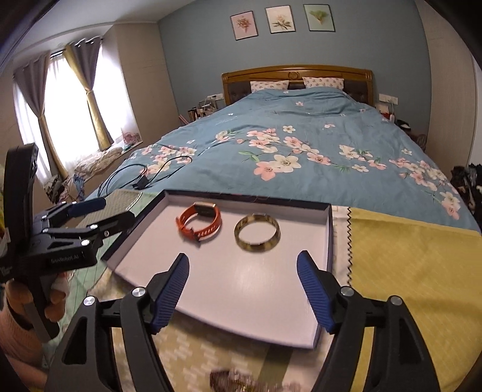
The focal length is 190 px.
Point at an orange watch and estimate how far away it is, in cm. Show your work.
Position in the image: (208, 210)
Edge pixels: (182, 234), (217, 207)
Apparent size = sqrt((217 - 182)^2 + (234 - 207)^2) = 44 px
True size ≈ 6.5 cm
Depth = focal length * true size / apparent size = 190 * 6.5 / 44 = 28.1 cm
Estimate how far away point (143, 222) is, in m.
0.296
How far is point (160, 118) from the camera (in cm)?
228.8
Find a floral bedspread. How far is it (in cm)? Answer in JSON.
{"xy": [315, 144], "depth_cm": 69.0}
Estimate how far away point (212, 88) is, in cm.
213.0
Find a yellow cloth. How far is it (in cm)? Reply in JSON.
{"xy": [394, 241], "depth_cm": 18.8}
